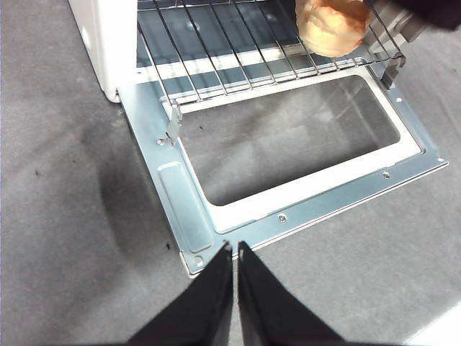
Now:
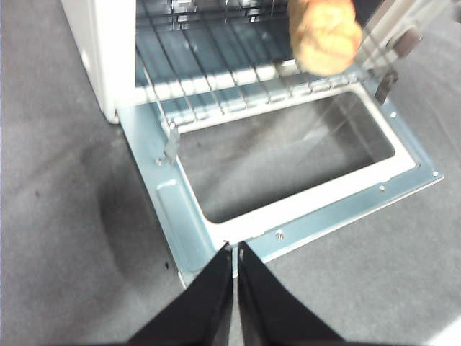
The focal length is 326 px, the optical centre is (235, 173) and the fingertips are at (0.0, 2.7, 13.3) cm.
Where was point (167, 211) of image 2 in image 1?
[169, 192]
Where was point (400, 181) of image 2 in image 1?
[404, 166]
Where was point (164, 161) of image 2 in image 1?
[166, 142]
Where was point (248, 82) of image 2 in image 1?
[252, 62]
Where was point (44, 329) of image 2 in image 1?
[44, 307]
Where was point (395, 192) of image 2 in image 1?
[399, 178]
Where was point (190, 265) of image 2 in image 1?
[192, 247]
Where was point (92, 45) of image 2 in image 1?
[93, 22]
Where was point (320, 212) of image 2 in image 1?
[324, 195]
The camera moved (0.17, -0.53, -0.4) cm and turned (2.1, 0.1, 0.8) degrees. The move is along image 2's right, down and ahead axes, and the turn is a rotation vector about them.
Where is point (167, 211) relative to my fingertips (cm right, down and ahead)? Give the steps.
Match in image 1: (169, 192)
Lens distortion: small
With the camera's turn undone = (169, 192) rotated by (-2.1, -0.1, -0.8) degrees = (169, 205)
Disparity in y = 205 - 211 = -6 px, too small to triangulate
Estimated depth ≈ 24.8 cm
Right of the camera = (x - centre x) · depth / focal length = (167 - 235) · 24.8 / 326 = -5.2 cm
Down from the camera = (y - centre y) · depth / focal length = (211 - 173) · 24.8 / 326 = 2.9 cm
Offset = (right, down, depth) - fingertips = (-5.2, 2.9, 24.8) - (0.0, 2.7, 13.3) = (-5.2, 0.2, 11.5) cm
Is that point where the fingertips would close? no
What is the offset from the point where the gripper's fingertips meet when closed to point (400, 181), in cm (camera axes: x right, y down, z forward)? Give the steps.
Match in image 1: (404, 166)
Lens distortion: small
With the camera's turn undone = (404, 166) rotated by (-2.1, -0.1, -0.8) degrees = (403, 176)
Disparity in y = 176 - 181 = -5 px, too small to triangulate
Estimated depth ≈ 32.6 cm
Right of the camera ≈ 16.3 cm
Down from the camera ≈ 0.8 cm
Offset = (right, down, depth) - fingertips = (16.3, 0.8, 32.6) - (0.0, 2.7, 13.3) = (16.3, -1.9, 19.3) cm
Is that point where the fingertips would close? no
